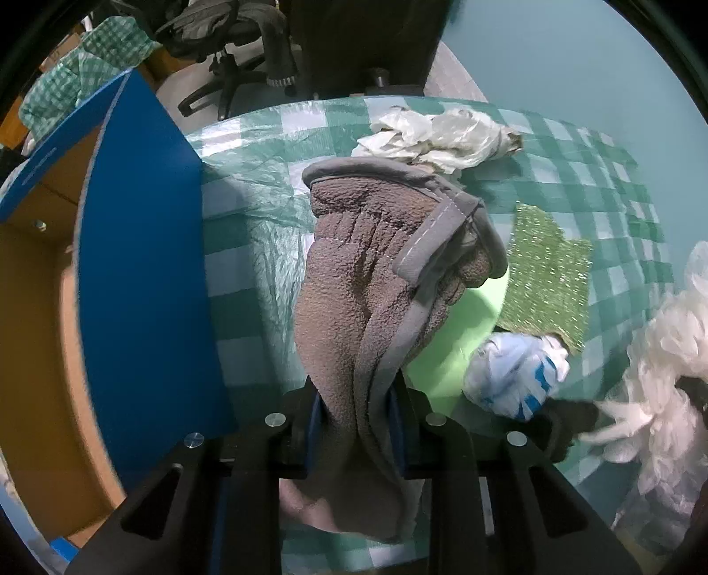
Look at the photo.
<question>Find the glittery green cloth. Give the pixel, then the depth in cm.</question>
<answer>(549, 274), 15 centimeters</answer>
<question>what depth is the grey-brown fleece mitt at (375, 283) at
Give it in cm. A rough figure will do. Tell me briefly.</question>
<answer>Approximately 10 centimeters.</answer>
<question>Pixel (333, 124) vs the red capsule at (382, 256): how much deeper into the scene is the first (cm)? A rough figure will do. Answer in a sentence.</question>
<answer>The camera can't see the red capsule from here.</answer>
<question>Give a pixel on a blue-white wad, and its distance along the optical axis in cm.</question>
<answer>(513, 377), 12 centimeters</answer>
